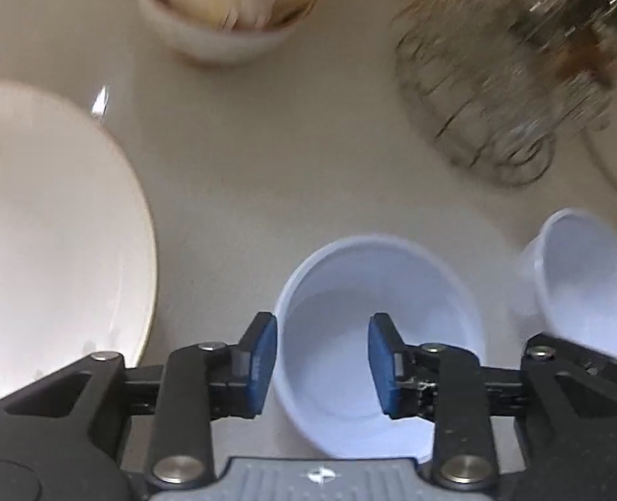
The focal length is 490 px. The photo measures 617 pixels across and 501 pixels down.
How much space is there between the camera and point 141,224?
0.203m

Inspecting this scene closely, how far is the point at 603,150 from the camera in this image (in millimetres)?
425

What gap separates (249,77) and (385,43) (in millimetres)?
133

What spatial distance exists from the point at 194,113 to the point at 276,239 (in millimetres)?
96

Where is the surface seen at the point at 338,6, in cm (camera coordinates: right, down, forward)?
(2.4, -20.5, 37.5)

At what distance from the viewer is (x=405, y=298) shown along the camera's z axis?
0.274 m

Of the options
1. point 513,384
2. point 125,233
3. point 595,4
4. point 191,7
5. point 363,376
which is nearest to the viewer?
point 513,384

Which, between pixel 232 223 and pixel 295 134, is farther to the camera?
pixel 295 134

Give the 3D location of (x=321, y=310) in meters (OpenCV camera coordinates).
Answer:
(0.008, 0.034, 0.278)

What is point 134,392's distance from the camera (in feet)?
0.312

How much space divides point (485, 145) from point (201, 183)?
0.216 metres

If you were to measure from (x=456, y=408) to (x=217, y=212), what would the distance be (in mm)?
218

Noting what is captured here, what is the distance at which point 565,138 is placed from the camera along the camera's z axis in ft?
1.401

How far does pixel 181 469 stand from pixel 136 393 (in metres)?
0.037

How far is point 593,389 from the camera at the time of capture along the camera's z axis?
0.266 ft

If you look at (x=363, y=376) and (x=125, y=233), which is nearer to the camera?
(x=125, y=233)

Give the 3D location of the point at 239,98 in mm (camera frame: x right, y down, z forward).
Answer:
(-46, -100, 309)

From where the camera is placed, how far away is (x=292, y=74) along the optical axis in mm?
332

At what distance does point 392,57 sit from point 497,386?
1.103 feet

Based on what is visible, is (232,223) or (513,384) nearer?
(513,384)

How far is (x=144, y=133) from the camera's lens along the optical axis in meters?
0.276

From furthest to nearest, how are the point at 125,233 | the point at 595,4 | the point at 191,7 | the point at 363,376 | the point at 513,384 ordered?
the point at 595,4
the point at 363,376
the point at 191,7
the point at 125,233
the point at 513,384

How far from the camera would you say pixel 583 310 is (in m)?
0.346
